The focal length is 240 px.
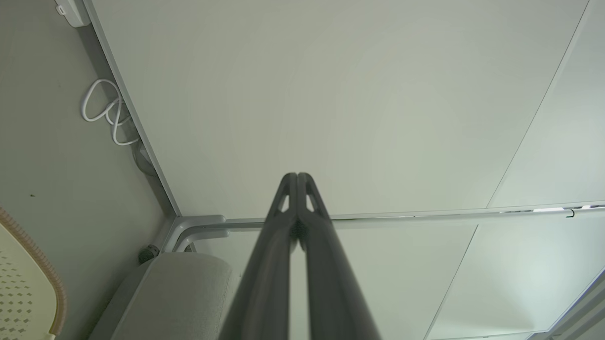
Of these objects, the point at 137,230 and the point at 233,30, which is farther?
the point at 137,230

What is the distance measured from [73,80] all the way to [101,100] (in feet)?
0.279

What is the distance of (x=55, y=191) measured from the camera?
50.8cm

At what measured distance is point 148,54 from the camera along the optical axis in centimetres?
58.3

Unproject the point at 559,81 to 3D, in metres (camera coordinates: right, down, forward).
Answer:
(0.717, -0.247, 0.624)

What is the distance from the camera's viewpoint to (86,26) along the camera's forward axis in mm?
588

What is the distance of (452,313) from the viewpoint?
1328 millimetres

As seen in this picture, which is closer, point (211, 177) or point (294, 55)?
point (294, 55)

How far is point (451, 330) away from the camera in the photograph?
1.460 meters

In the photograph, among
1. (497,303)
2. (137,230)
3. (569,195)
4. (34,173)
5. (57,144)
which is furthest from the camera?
(497,303)

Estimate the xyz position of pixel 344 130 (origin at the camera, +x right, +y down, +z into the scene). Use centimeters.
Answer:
(12.5, -11.8, 71.7)

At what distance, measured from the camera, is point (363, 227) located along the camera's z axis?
94.4 centimetres

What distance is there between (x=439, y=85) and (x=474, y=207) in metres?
0.537

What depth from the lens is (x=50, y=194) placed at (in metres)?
0.497

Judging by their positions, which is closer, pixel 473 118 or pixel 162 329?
pixel 162 329

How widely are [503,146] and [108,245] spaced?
121.4 cm

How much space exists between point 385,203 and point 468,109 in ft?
1.323

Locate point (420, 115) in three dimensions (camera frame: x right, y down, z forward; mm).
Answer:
(342, -159, 690)

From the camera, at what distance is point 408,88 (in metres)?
0.643

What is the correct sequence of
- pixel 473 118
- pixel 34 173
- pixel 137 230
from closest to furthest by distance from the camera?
pixel 34 173 → pixel 473 118 → pixel 137 230

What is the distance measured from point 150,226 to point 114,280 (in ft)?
0.691

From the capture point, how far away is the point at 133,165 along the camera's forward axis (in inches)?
30.17

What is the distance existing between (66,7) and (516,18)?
1.060 meters
